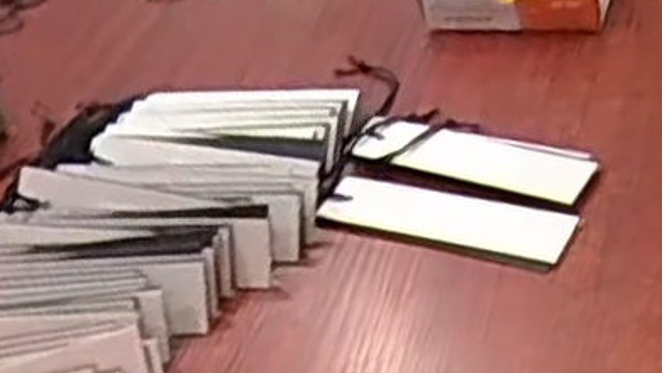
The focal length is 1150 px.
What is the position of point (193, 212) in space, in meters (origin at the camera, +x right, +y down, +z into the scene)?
(-0.065, 0.012, 0.560)

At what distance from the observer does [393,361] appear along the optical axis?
0.50 metres

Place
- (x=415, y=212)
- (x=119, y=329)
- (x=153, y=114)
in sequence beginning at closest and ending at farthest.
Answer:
1. (x=119, y=329)
2. (x=415, y=212)
3. (x=153, y=114)

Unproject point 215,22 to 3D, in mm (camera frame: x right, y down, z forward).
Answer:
(-81, -115, 817)

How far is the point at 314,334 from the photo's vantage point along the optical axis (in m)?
0.53

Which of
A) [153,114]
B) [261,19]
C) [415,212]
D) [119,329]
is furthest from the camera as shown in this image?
[261,19]

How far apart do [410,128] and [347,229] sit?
0.249 feet

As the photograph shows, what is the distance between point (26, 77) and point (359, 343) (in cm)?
42.2

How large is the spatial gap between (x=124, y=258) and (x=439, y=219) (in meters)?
0.15

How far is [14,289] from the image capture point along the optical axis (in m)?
0.55

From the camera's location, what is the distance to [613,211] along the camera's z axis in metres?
0.53

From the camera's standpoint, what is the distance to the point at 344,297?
1.774 ft

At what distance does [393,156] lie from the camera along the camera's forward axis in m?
0.59

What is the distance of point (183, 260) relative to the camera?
534 millimetres

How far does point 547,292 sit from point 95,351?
19.4cm

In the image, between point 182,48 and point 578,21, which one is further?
point 182,48

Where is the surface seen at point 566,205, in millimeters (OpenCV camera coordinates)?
(110, 9, 536)

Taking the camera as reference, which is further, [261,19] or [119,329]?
[261,19]

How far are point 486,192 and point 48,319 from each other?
0.682 ft

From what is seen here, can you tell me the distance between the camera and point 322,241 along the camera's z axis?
0.56 m

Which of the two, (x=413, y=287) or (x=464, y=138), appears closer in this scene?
(x=413, y=287)

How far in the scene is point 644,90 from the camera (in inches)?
23.99

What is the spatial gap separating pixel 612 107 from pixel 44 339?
303 mm
